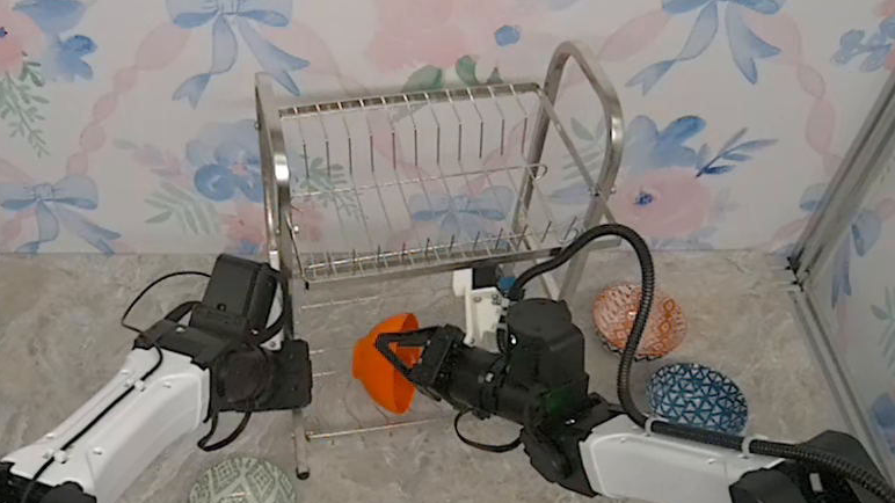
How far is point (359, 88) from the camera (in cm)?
105.1
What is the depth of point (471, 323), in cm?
84.7
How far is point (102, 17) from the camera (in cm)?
98.2
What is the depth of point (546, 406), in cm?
76.0
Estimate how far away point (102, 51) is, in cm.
101.6
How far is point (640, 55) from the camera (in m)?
1.018
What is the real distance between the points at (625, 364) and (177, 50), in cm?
63.8
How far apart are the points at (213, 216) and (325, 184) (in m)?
0.165
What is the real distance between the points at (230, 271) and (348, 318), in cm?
42.8
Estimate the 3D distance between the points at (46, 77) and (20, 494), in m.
0.685
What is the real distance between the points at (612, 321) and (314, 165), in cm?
44.3
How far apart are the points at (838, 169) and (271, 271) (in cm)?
81.7
